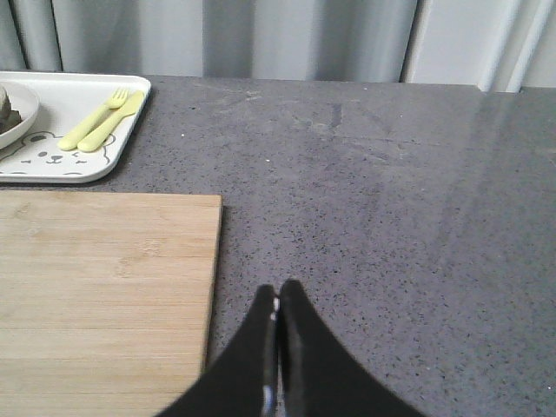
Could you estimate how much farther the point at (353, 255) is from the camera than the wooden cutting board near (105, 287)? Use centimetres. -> 6.3
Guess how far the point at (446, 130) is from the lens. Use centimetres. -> 57.4
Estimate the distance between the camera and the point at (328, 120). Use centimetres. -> 58.6
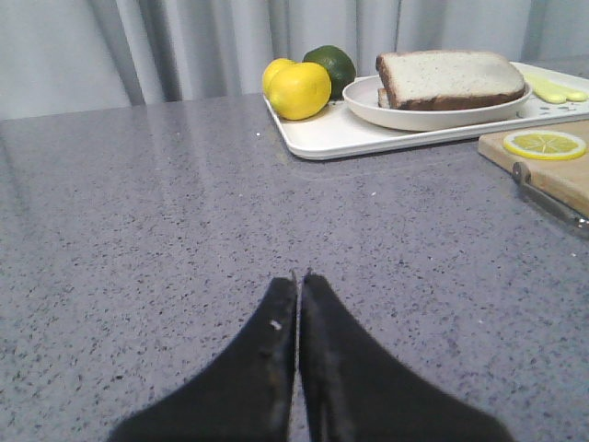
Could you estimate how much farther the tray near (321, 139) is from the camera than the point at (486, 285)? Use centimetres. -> 23.1
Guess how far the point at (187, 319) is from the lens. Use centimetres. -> 23.7
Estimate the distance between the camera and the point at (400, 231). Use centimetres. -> 28.9
